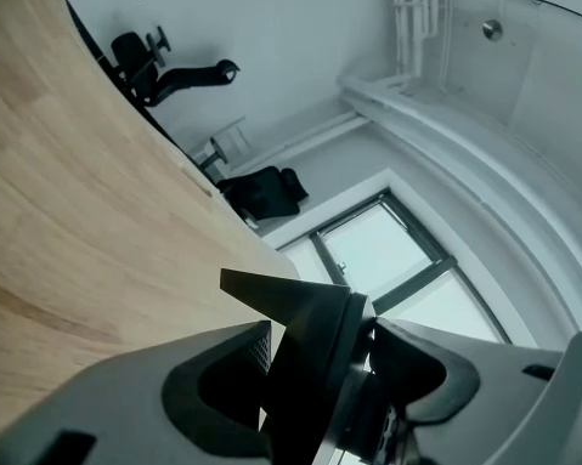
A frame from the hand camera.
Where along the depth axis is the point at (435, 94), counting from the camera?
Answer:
158.2 cm
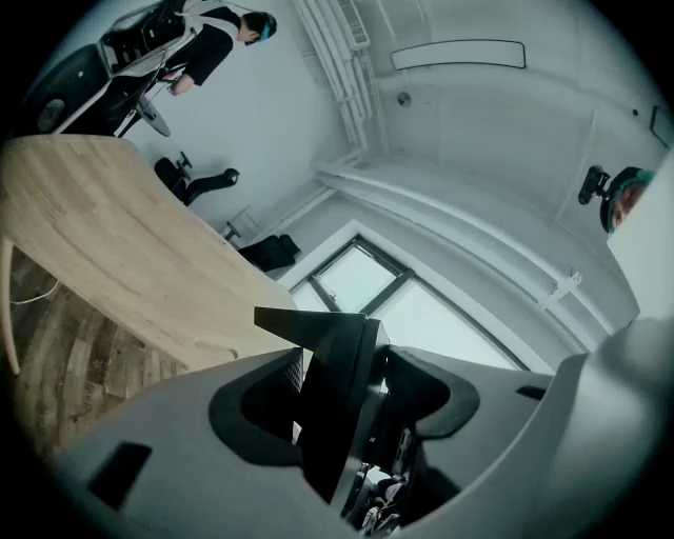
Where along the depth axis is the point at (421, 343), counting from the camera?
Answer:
132.8 cm
